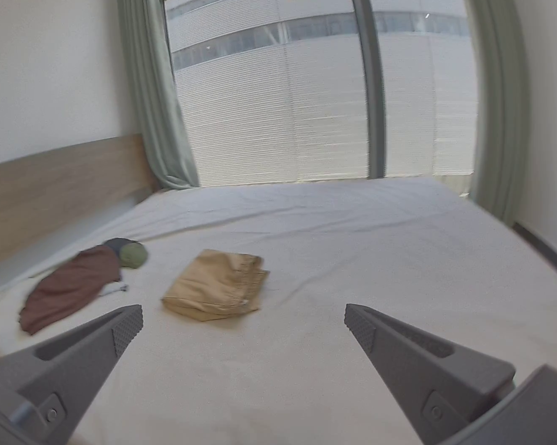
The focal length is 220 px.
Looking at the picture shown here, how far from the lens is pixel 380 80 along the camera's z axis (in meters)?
1.114

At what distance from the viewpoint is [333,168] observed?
1504 mm

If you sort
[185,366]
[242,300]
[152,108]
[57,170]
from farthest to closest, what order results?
[152,108]
[57,170]
[242,300]
[185,366]

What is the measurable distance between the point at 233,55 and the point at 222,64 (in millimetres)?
98

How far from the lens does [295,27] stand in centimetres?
111.8

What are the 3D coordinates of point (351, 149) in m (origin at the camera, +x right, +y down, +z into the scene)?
(0.515, -0.495, 1.443)

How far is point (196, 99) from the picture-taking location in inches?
53.72

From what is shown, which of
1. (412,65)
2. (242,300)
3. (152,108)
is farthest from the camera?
(152,108)

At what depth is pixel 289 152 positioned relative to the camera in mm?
1482

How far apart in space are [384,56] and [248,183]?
1.282m

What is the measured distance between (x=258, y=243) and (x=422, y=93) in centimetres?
140.2

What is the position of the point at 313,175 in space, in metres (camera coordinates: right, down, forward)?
(0.251, -0.333, 1.536)

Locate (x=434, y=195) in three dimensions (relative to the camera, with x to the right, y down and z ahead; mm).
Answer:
(811, -120, 1017)

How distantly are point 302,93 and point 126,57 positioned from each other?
134.8 centimetres

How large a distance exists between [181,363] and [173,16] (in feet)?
6.794

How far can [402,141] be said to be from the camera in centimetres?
129.5

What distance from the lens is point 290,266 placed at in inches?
25.05

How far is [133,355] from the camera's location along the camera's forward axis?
1.192 feet

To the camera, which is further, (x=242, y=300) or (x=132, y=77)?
(x=132, y=77)

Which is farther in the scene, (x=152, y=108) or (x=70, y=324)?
(x=152, y=108)

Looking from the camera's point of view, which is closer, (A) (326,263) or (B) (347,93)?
(A) (326,263)

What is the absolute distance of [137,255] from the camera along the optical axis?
2.194 ft

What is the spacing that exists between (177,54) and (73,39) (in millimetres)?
759
